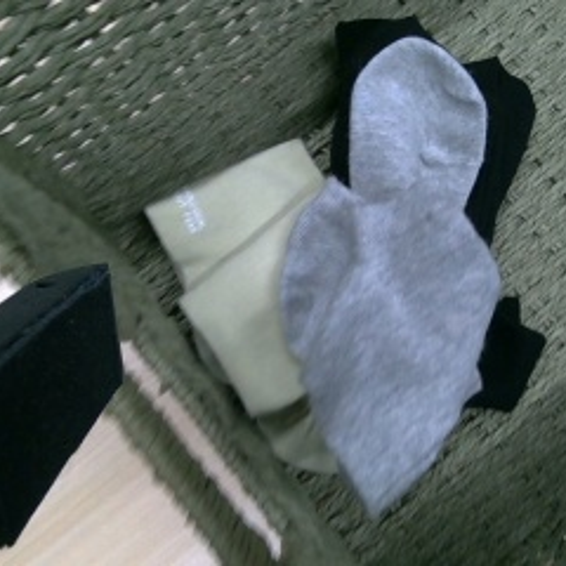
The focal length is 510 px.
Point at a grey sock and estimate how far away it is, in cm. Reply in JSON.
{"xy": [392, 281], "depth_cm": 16.3}
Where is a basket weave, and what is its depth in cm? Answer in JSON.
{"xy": [64, 104], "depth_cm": 18.3}
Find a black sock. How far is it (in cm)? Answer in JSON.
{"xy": [512, 343], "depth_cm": 20.4}
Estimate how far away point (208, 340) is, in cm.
19.7
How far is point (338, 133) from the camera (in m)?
0.222
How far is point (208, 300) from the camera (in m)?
0.199
